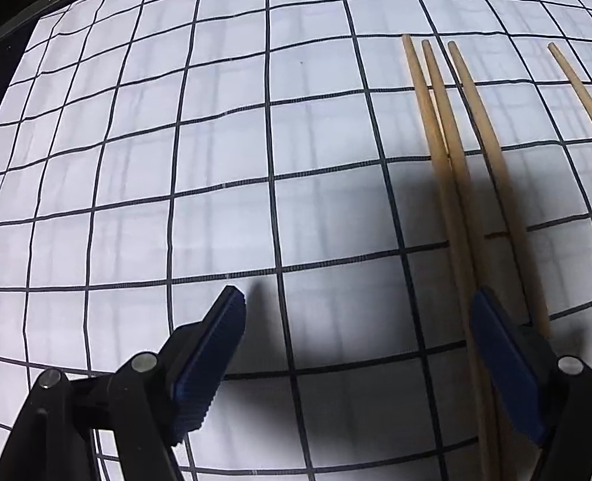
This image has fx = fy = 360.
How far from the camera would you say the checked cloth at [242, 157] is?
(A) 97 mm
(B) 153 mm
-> B
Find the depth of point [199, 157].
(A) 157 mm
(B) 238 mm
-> A
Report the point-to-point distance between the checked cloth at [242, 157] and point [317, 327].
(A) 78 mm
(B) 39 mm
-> A
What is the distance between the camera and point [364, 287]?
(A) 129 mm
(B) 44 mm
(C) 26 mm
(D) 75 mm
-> A
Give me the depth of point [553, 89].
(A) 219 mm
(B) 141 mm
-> B
